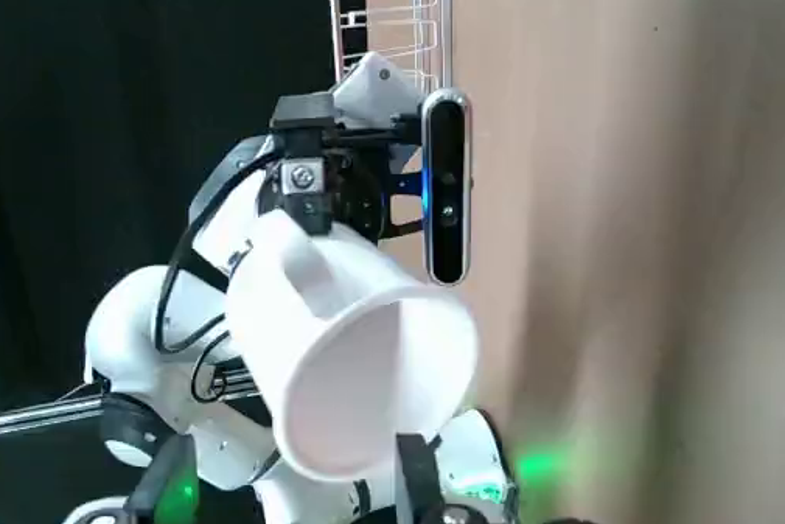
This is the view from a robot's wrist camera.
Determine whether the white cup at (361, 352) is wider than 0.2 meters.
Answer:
No
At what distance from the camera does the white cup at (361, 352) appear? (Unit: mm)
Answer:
Approximately 332 millimeters
